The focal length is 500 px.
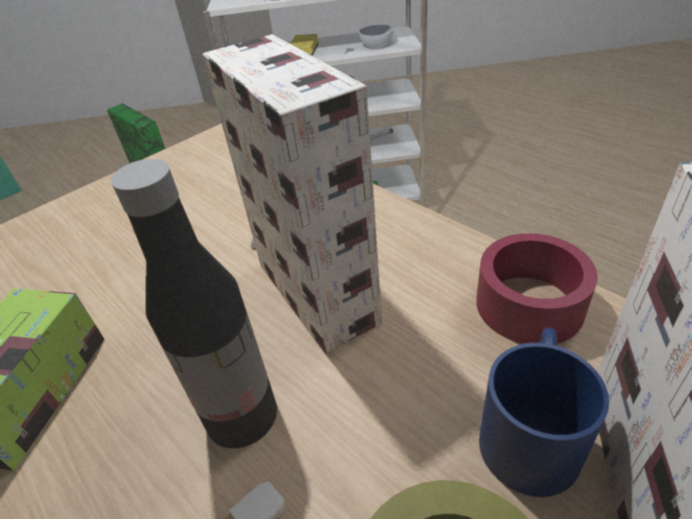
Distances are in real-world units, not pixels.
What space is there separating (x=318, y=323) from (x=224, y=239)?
22.4 cm

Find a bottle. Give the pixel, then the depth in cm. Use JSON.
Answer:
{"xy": [196, 311], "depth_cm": 29.7}

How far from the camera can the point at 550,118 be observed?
2.357m

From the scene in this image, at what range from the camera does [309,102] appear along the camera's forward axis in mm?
309

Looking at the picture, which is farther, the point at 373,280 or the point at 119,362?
the point at 119,362

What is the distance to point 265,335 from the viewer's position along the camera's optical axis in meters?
0.475

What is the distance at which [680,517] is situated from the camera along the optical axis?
0.809 feet

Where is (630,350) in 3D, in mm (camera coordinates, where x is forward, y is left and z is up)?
(319, -182, -58)

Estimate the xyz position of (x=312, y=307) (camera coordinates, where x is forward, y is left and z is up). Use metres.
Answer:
(0.421, 0.028, -0.041)

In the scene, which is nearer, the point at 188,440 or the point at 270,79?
the point at 270,79

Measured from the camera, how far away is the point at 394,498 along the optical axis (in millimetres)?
304

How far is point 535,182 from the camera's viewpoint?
1975mm

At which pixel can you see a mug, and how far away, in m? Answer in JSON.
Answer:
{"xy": [546, 406], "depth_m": 0.382}

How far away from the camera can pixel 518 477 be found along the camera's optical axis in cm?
33.4

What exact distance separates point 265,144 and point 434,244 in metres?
0.262

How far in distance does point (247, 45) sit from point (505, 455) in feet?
1.187

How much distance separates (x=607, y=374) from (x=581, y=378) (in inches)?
1.40

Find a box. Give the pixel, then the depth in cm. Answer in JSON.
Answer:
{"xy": [304, 181], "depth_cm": 33.6}

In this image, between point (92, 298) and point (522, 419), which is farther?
point (92, 298)

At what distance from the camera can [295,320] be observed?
48.6 cm
